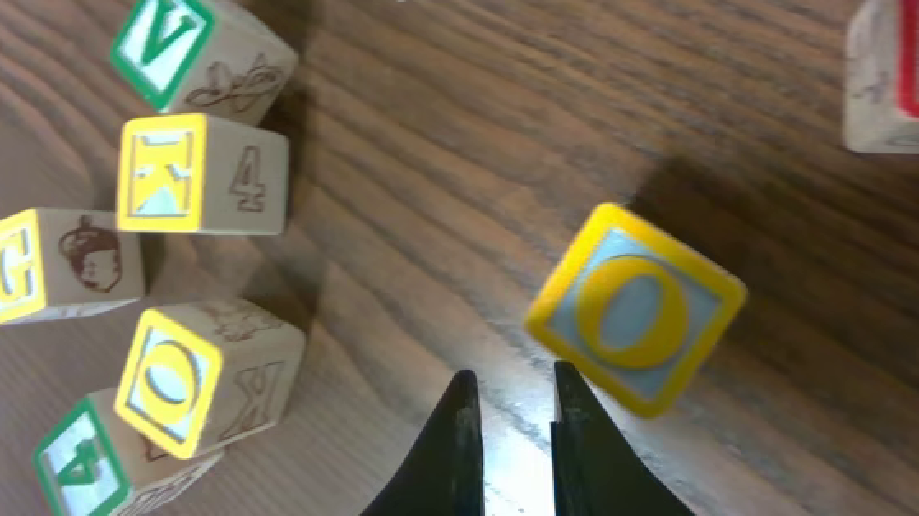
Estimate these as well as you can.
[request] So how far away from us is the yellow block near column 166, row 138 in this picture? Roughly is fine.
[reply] 14 centimetres
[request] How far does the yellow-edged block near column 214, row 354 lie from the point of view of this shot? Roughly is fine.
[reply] 13 centimetres
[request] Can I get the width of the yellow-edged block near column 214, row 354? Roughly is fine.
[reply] 4 centimetres
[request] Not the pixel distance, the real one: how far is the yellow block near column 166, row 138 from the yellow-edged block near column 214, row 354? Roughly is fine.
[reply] 6 centimetres
